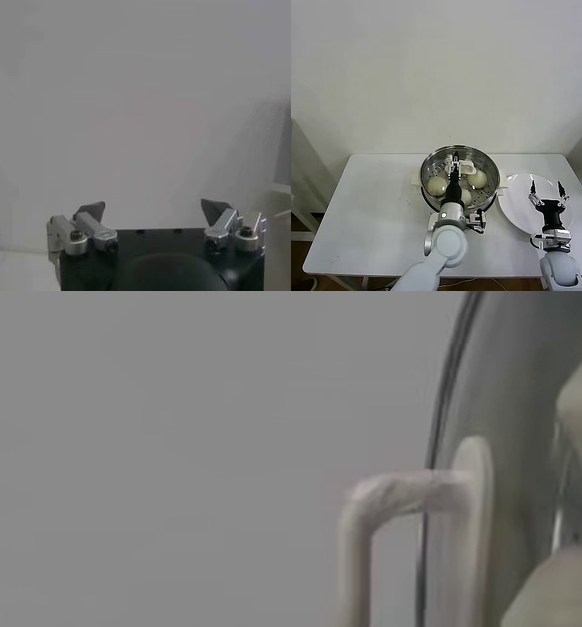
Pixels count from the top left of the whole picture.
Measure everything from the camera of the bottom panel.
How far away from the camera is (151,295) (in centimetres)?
52.0

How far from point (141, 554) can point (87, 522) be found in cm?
4.7

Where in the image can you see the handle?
(354,577)

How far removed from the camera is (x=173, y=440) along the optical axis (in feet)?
1.646

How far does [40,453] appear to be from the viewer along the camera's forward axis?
0.485 m

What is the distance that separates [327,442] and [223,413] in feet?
0.278

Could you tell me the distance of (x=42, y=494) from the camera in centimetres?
47.9

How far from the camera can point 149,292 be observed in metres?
0.520

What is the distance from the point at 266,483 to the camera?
50.5 centimetres

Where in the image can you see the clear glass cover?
(491, 334)

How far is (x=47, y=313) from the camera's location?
50.7cm

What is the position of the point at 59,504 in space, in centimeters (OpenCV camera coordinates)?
(-17.4, 3.5, 48.0)

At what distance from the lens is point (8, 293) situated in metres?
0.504

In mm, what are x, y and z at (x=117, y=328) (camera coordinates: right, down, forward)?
(-135, -100, 512)

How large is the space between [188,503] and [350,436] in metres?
0.139

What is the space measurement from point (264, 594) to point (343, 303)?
0.242 m
